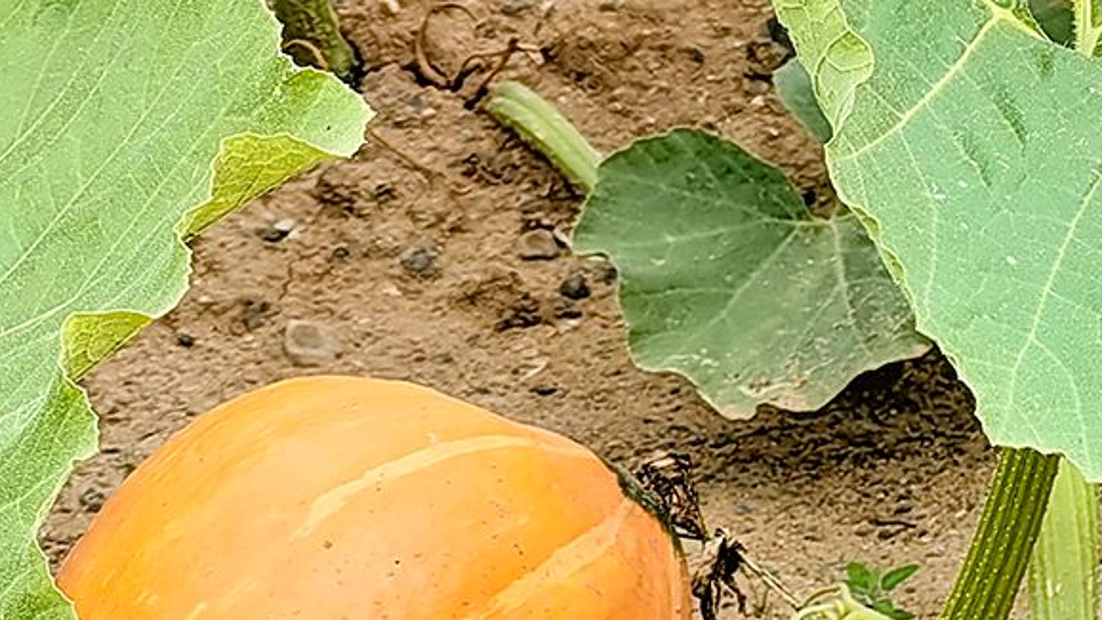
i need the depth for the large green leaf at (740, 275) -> About 188.2 cm.
